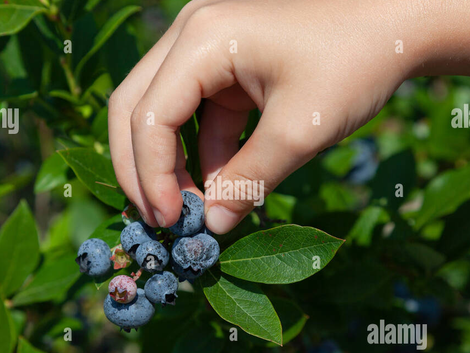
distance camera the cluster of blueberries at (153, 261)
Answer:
approximately 22.7 cm
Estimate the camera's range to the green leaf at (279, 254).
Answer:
approximately 22.8 cm
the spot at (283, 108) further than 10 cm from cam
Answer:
yes
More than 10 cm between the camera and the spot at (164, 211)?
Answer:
yes
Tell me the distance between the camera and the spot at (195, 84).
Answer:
approximately 22.4 cm
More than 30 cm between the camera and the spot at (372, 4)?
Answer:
no
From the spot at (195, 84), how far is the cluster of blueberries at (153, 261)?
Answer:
approximately 6.0 cm
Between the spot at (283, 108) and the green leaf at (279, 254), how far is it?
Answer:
approximately 4.8 cm
